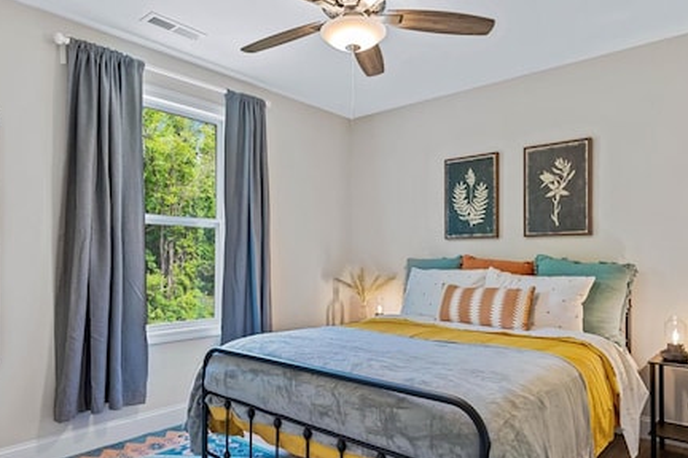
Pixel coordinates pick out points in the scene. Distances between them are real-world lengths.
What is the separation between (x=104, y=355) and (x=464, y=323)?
86.0 inches

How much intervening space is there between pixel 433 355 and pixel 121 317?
74.2 inches

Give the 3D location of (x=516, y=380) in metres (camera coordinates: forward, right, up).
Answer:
(1.80, 0.65, -0.57)

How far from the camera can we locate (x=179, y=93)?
349cm

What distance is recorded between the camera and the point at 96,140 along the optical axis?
2.90 metres

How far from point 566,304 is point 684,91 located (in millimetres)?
1519

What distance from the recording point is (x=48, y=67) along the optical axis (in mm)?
2846

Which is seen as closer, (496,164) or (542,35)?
(542,35)

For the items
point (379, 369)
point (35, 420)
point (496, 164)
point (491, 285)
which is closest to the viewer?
point (379, 369)

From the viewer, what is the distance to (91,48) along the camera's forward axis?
2948mm

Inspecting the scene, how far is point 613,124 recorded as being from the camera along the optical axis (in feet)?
10.9

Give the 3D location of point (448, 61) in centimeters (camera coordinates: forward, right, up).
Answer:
(352, 73, 117)

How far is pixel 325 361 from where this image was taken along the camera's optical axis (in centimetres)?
214

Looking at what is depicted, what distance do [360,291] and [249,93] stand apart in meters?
1.94

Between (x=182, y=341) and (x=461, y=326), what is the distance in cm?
193

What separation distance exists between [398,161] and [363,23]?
2331 millimetres

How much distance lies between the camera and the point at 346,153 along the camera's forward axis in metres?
4.86

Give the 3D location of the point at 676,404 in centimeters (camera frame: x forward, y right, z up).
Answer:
(294, 205, -109)

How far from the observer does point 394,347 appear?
2.40m

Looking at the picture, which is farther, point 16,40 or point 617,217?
point 617,217

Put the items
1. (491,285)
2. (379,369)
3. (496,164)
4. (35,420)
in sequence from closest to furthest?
(379,369)
(35,420)
(491,285)
(496,164)

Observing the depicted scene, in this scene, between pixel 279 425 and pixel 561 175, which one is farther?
pixel 561 175

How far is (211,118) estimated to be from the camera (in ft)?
12.3
